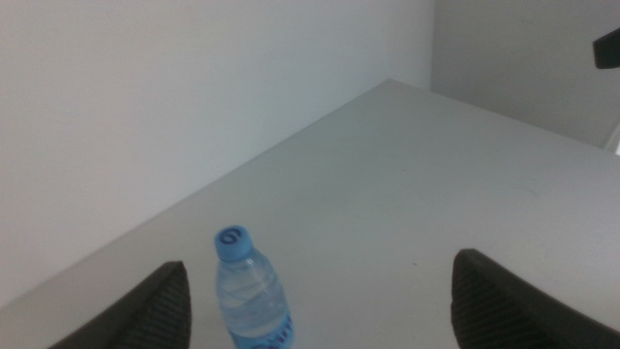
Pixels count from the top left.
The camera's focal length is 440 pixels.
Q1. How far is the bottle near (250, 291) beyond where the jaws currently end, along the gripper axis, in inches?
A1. About 8.8 in, forward only.

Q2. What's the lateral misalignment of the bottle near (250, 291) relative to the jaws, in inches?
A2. Just about 2.2 in left.

